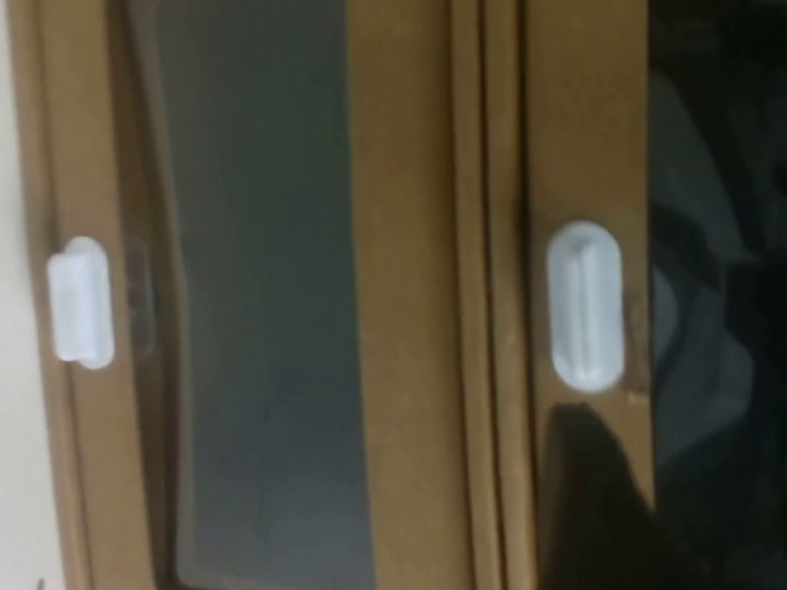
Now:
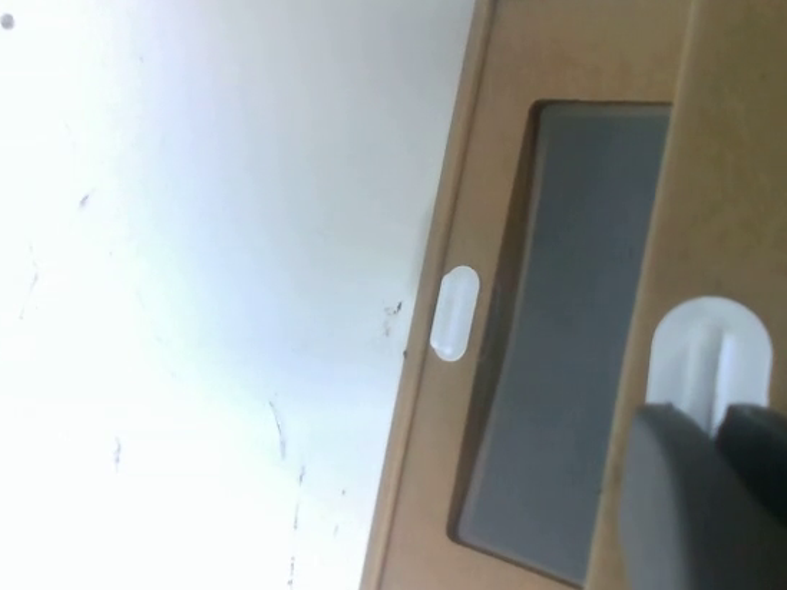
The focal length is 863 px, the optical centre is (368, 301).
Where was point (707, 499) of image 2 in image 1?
on the gripper
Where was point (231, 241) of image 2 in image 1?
out of view
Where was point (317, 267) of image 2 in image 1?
out of view
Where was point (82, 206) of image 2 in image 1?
out of view
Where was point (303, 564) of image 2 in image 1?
out of view
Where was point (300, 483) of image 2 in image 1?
out of view
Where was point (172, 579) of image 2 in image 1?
out of view
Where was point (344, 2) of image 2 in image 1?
out of view
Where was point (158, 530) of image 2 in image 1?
out of view
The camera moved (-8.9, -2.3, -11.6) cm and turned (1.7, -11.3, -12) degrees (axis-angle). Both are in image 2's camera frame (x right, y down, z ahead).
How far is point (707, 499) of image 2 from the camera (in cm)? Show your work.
Same point in image 1: it moves with the camera, so can't triangulate
Depth ≈ 8.6 cm
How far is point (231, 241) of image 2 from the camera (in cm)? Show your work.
Same point in image 1: out of view, so can't triangulate
Depth ≈ 28.7 cm
